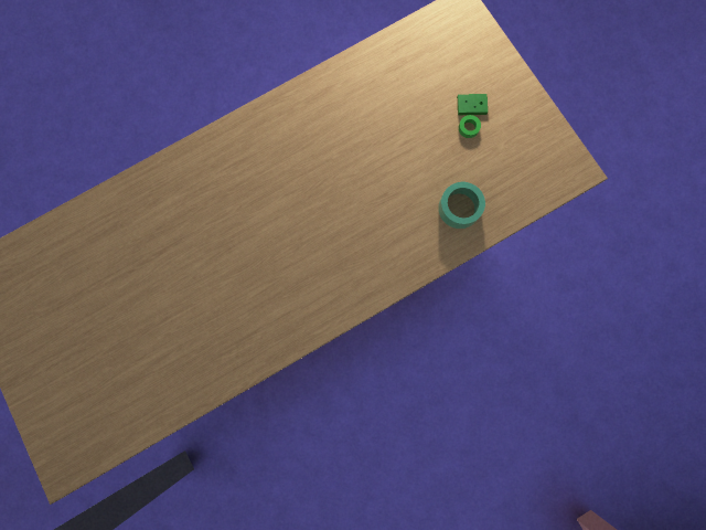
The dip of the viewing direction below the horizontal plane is 80 degrees.
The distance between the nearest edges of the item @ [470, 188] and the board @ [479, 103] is 19.8 cm.
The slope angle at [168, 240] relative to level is 0 degrees.
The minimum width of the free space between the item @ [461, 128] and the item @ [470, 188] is 13.6 cm.
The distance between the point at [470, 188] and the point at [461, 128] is 17.1 cm.
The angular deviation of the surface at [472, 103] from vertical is 90 degrees.
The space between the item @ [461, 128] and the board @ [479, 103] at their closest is 1.0 cm.
